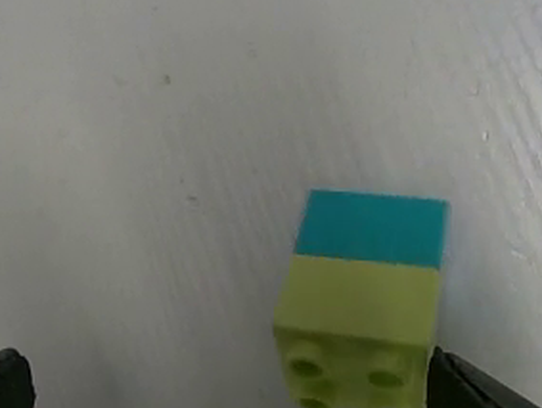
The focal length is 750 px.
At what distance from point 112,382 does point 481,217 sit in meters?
0.112

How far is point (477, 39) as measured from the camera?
0.621 feet

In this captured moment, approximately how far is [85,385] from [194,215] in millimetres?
60

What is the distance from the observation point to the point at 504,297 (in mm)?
184

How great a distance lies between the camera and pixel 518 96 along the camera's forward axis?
0.186 metres

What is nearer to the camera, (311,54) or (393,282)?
(393,282)

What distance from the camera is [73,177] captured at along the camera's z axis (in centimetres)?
21.7

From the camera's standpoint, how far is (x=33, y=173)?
221mm

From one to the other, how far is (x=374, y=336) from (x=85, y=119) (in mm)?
113

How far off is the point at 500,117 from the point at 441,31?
26 millimetres

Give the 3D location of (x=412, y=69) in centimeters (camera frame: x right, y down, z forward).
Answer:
(3.5, -3.3, 19.3)

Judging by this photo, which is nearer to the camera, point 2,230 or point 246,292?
point 246,292

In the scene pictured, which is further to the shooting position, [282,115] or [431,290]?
[282,115]

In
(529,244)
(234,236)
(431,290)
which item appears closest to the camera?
(431,290)

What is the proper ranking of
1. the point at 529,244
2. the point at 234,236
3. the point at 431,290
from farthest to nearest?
the point at 234,236 > the point at 529,244 > the point at 431,290

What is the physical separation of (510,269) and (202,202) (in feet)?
0.270

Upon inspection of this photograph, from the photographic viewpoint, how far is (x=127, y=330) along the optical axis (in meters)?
0.211

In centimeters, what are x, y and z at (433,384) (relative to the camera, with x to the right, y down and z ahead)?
(3.3, 3.6, 14.9)

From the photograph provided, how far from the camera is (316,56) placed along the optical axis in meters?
0.200

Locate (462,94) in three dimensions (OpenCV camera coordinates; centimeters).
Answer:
(4.7, -2.7, 19.0)

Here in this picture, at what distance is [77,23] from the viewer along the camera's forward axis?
219 mm

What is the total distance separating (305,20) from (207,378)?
0.325 ft

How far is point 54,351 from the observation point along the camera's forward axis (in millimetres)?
217
